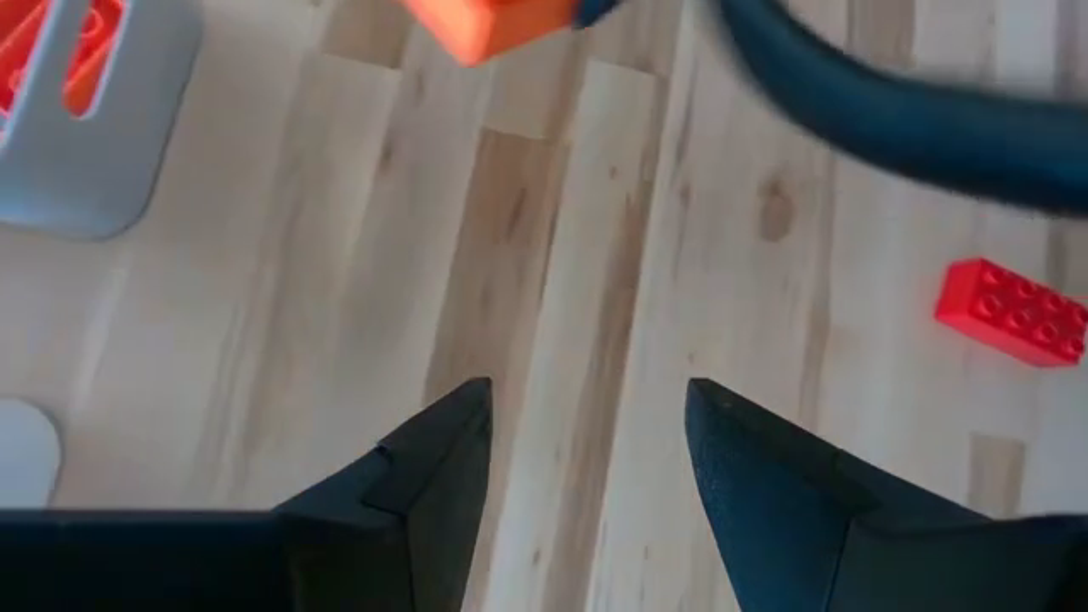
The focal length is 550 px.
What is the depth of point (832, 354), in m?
0.27
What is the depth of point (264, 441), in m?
0.23
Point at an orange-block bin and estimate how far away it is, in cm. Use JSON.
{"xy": [99, 31], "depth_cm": 21.9}
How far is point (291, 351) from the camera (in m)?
0.24
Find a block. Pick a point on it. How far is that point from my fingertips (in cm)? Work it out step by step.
Where the fingertips would meet: at (599, 407), depth ~ 11.0 cm
Block: at (995, 305), depth ~ 26.1 cm
Ahead = object depth - fingertip depth = 26.1 - 11.0 = 15.1 cm
Right of the fingertips ~ 20.5 cm
Down from the fingertips ~ -2.2 cm
Total distance = sqrt(ahead**2 + right**2 + down**2) = sqrt(15.1**2 + 20.5**2 + (-2.2)**2) = 25.6 cm
